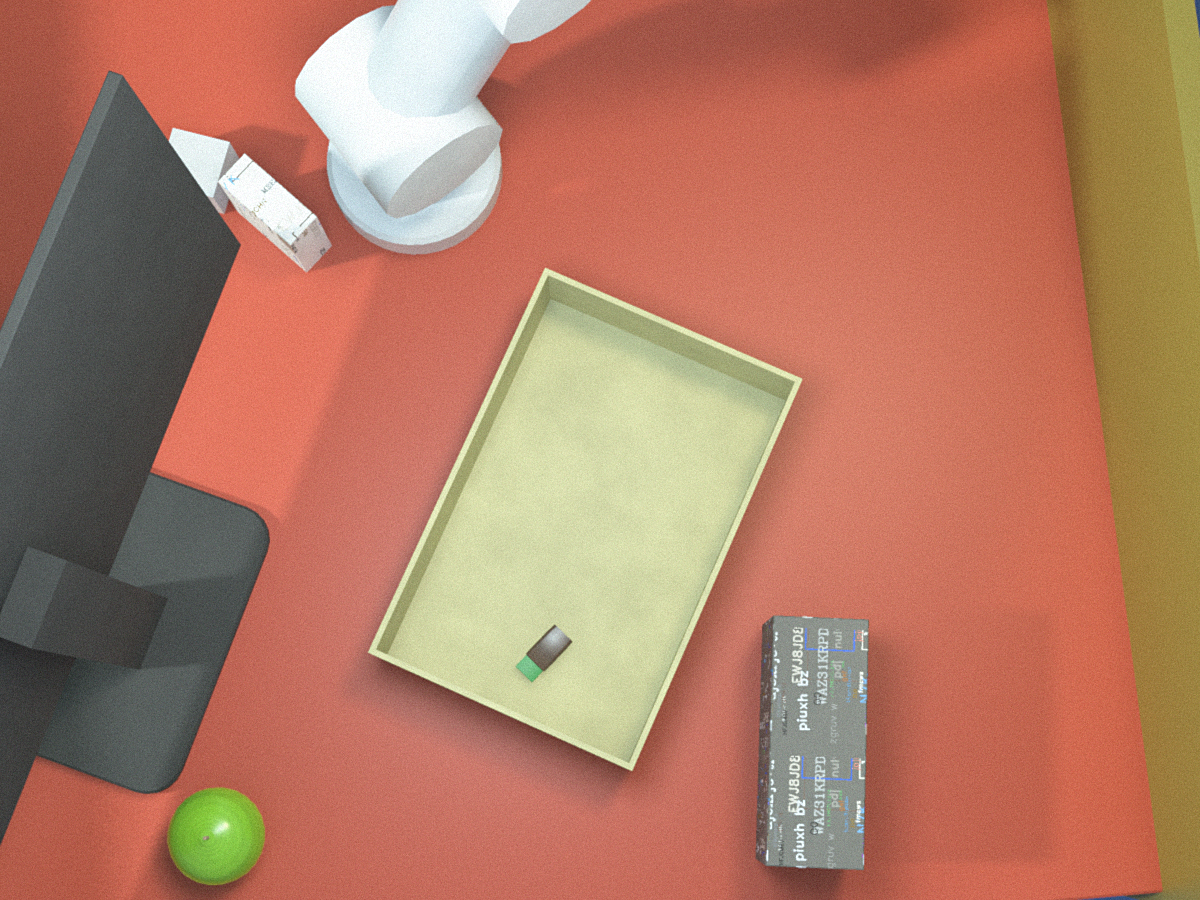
Which is further off, the plug located at (544, 653) or the monitor located at (91, 462)?
a: the monitor
b: the plug
b: the plug
Measured from the camera, is pixel (35, 645) farther than pixel (367, 702)?
a: No
b: Yes
a: No
Range to pixel (1, 315)?
a: 0.87 m
b: 1.45 m
c: 0.52 m
b: 1.45 m
depth of the box located at (812, 742)
a: 0.37 m
b: 0.69 m
c: 1.31 m
d: 0.20 m
c: 1.31 m
